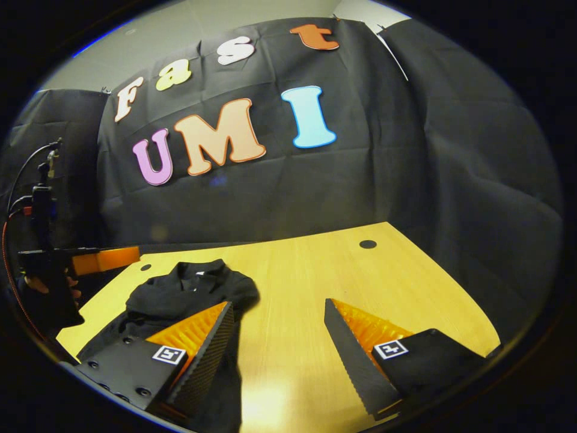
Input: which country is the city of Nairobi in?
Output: Nairobi is in Kenya.
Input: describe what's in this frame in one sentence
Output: A fisheye view from a gripper shows a dark collared shirt lying on a light wooden table, with another gripper at the left and a black curtain behind carrying colorful letters that read "Fast UMI".
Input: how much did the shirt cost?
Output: Can't tell from the photo.
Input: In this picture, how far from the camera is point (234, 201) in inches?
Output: Seen from the camera, point (234, 201) lies at a depth of 33.4 inches.
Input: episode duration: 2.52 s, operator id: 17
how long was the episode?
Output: 2.52 s
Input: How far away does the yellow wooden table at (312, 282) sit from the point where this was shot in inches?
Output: In camera coordinates, the yellow wooden table at (312, 282) has a depth of 17.7 inches.
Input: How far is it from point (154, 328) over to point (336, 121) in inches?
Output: The distance of point (154, 328) from point (336, 121) is about 37.1 inches.
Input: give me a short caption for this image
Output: Gripper view of a tabletop shirt setup
